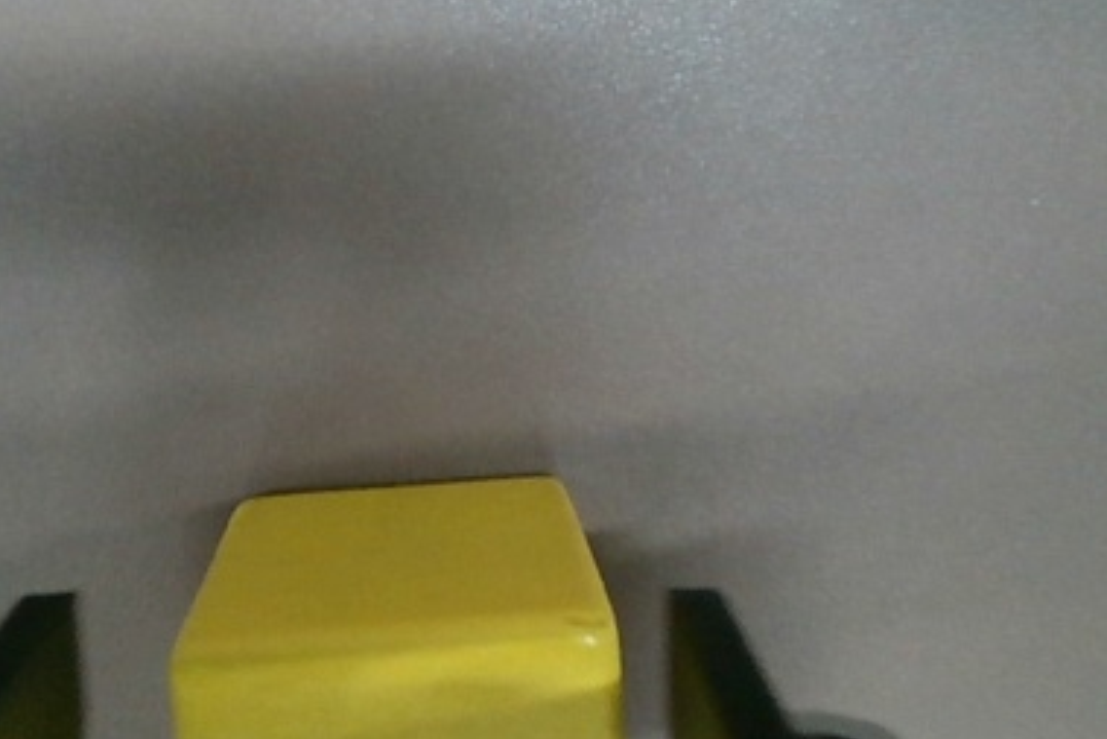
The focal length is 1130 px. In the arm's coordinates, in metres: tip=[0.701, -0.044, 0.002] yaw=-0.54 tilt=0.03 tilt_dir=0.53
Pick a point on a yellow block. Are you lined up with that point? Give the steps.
Yellow block: pixel (398, 667)
Where the gripper would land: (373, 623)
Offset right in the picture ≈ 0.005 m
Offset up in the picture ≈ 0.013 m (measured in the arm's xy plane; from this camera angle, the point appears below the landing spot)
Picture right, in the arm's axes = (cos(yaw), sin(yaw)) = (cos(-0.54), sin(-0.54)) = (0.858, -0.514)
Picture up, in the arm's axes = (-sin(yaw), cos(yaw)) = (0.514, 0.858)
Move = offset right × picture right + offset up × picture up = 0.005 × (0.858, -0.514) + 0.013 × (0.514, 0.858) = (0.011, 0.009) m
Goal = tip + move = (0.701, -0.044) + (0.011, 0.009) = (0.712, -0.035) m
Distance to move = √(0.011² + 0.009²) = 0.014 m
Lined up (within 0.02 m)? 0.014 < 0.02, so yes
